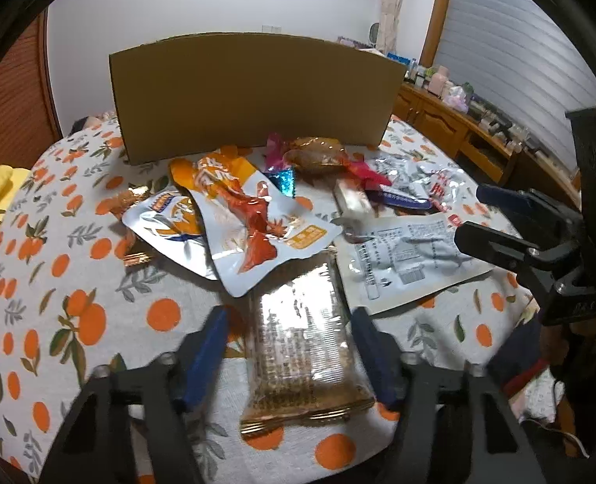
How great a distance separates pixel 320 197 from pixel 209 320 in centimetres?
13.8

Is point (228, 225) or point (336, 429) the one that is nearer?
point (336, 429)

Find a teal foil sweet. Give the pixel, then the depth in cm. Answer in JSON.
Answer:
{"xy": [284, 180], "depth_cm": 17.3}

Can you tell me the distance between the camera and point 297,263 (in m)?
0.128

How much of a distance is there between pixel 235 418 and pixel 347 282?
97mm

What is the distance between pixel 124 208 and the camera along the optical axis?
13.7cm

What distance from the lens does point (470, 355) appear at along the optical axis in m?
0.123

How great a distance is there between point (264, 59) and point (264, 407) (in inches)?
9.47

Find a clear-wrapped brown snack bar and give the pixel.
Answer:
(302, 349)

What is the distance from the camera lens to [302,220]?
146mm

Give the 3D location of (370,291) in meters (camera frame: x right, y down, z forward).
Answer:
(0.043, 0.029, 0.136)

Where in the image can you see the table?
[59, 302]

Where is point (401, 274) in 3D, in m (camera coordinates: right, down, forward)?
(0.067, 0.020, 0.144)

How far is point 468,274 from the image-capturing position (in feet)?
0.536

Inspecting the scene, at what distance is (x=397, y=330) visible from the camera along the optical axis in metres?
0.131

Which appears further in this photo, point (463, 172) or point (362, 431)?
point (463, 172)

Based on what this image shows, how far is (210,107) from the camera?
182 mm

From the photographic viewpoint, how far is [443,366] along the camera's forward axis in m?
0.117

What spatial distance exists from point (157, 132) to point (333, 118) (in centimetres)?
18.2

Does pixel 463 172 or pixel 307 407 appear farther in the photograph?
pixel 463 172
